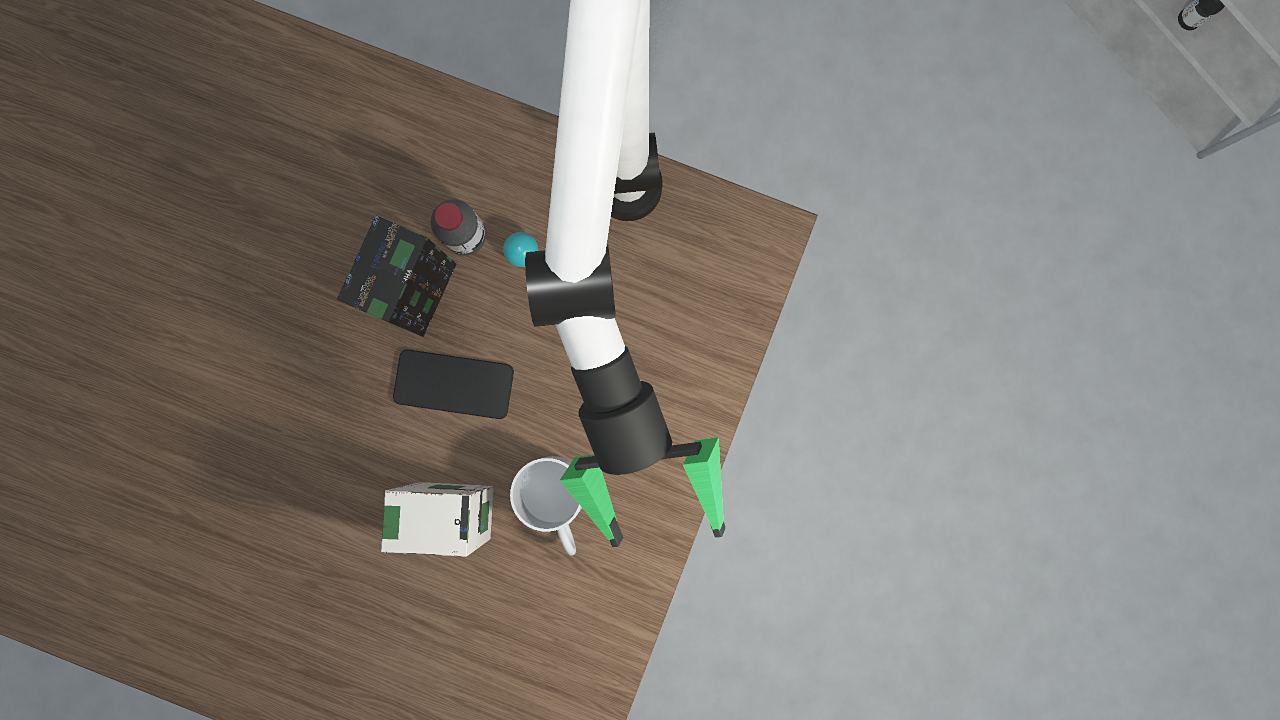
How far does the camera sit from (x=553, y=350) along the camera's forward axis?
4.170 feet

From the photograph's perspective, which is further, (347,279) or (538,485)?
(538,485)

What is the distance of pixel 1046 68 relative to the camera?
6.823 feet

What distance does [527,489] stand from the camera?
1255 millimetres

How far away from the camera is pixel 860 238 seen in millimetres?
2056

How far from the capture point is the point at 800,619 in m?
2.00

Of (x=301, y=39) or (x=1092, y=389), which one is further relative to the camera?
(x=1092, y=389)

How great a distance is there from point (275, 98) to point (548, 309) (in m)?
0.65

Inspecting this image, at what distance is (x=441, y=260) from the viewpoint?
1.20 meters

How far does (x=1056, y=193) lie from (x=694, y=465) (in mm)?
1470

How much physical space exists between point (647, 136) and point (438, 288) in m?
0.34

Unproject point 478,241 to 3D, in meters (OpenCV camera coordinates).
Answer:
(-0.198, -0.145, 1.247)

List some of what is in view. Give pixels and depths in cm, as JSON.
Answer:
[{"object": "ball", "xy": [518, 248], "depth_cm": 123.6}, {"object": "box", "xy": [437, 518], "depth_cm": 108.5}]

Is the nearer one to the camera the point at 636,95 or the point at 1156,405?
the point at 636,95

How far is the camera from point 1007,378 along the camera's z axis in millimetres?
2037

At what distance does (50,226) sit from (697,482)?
3.010ft

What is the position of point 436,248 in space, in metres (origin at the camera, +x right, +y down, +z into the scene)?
(-0.231, -0.126, 1.155)

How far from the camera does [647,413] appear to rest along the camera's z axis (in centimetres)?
90.0
